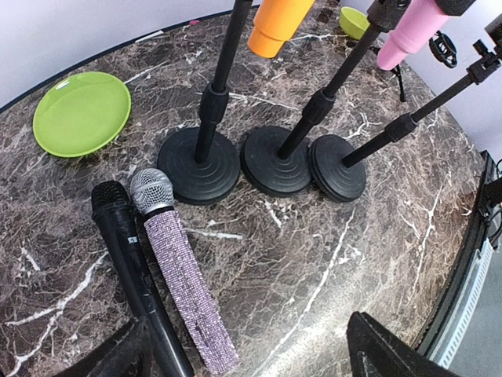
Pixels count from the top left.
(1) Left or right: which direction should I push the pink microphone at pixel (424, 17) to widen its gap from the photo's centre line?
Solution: Right.
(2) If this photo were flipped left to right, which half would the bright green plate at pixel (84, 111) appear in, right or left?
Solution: Right.
